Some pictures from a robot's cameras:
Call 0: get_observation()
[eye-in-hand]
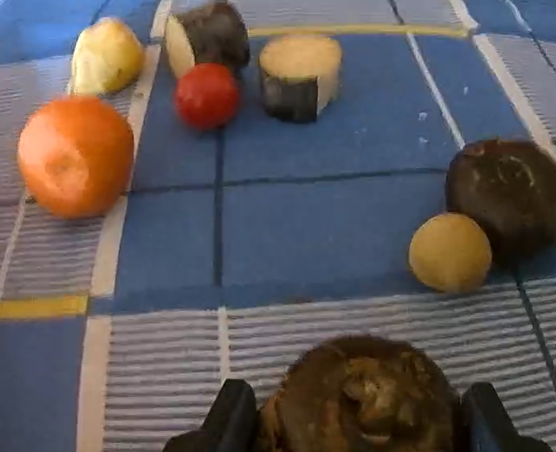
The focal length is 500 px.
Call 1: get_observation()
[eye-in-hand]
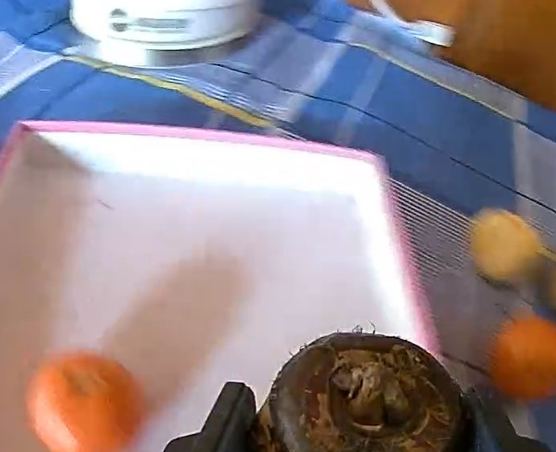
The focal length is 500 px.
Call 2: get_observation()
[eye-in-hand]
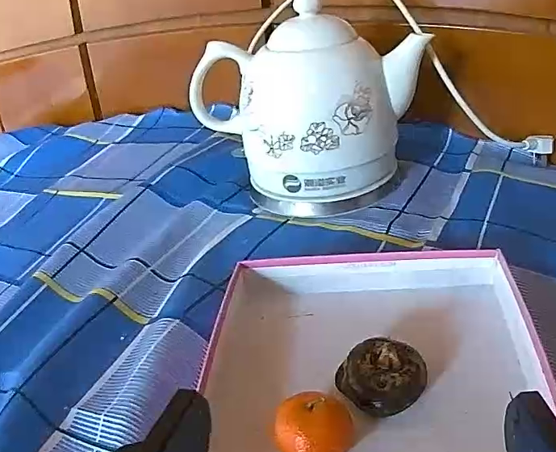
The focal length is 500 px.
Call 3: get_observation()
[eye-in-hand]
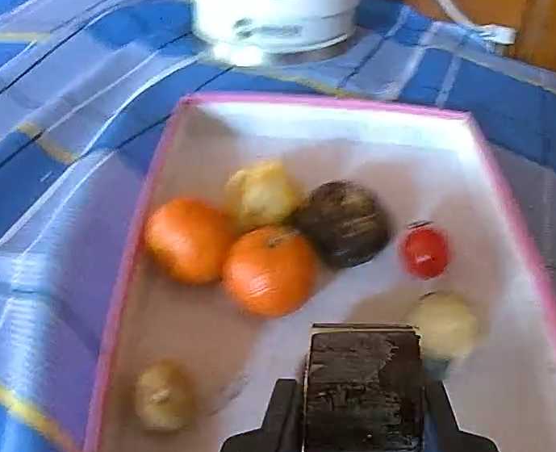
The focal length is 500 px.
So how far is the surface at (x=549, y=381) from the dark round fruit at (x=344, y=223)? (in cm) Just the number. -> 12.2
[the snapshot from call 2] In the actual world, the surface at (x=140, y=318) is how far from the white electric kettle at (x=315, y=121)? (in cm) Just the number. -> 21.5
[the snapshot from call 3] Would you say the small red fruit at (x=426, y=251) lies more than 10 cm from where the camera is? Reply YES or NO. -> YES.
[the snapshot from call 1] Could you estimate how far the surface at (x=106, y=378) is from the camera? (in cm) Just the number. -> 14.8
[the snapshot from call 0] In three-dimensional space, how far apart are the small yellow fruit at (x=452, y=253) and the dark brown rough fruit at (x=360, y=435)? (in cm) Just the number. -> 6.2
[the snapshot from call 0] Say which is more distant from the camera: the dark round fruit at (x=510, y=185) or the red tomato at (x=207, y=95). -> red tomato
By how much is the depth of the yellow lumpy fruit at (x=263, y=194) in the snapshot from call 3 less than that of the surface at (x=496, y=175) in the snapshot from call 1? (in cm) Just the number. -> 9.2
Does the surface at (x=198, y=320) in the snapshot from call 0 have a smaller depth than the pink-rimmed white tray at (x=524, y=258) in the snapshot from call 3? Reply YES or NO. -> YES.
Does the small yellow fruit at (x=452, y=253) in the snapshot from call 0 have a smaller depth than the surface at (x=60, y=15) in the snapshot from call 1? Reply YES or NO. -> YES.
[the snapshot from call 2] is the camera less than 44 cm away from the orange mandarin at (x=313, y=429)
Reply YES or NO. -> YES.
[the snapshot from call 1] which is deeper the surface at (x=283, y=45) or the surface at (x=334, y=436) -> surface at (x=283, y=45)
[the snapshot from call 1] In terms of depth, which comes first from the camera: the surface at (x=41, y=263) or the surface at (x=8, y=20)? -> surface at (x=41, y=263)
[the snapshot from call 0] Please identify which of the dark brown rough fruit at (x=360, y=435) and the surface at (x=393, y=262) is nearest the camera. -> dark brown rough fruit at (x=360, y=435)
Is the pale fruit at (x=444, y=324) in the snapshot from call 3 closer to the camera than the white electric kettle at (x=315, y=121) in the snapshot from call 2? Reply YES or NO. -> YES.
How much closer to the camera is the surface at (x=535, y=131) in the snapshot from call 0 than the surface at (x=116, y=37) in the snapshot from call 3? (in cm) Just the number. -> 24.0
